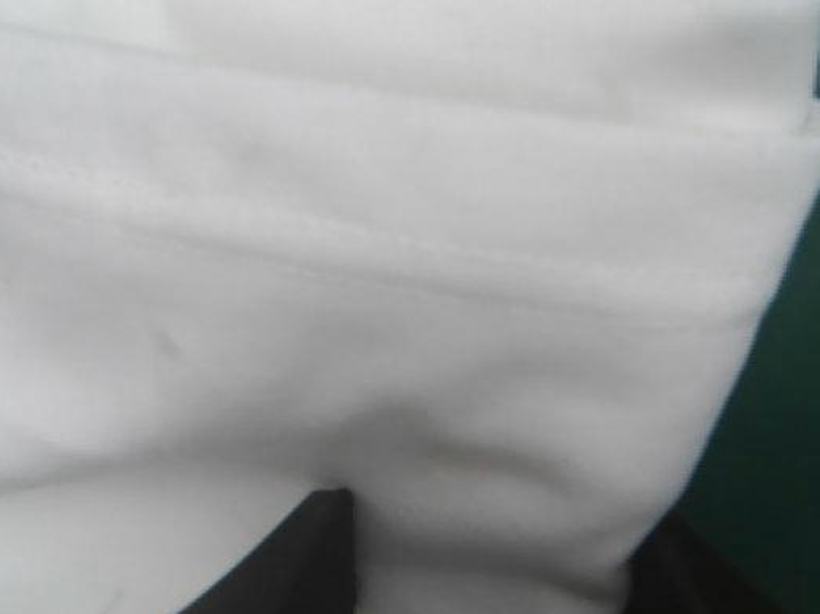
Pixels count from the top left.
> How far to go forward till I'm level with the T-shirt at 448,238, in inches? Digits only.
0.5
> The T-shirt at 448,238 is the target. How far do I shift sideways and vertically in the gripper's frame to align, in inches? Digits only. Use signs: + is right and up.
[-0.2, 1.8]
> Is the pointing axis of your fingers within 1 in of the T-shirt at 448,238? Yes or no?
no
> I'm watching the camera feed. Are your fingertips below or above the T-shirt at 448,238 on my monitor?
below
